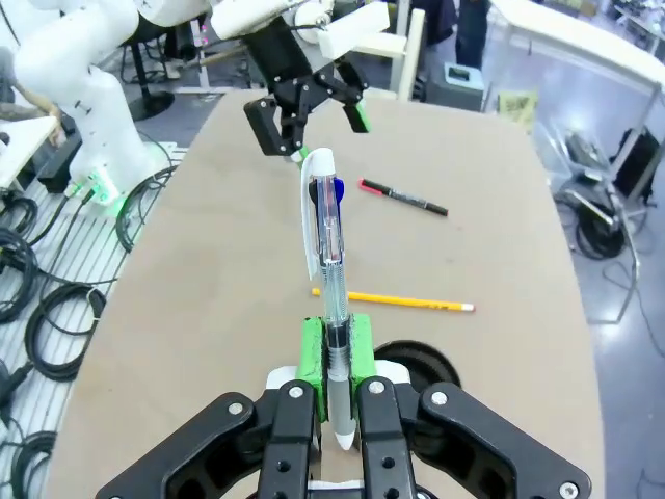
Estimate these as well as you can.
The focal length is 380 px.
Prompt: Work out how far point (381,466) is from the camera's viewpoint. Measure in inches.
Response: 2.9 in

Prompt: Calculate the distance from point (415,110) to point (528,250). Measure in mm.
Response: 342 mm

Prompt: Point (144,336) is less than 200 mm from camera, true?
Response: No

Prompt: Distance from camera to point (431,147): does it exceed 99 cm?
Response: No

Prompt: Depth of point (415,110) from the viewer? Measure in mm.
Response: 654 mm

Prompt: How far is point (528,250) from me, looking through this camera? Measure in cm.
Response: 46.7 cm

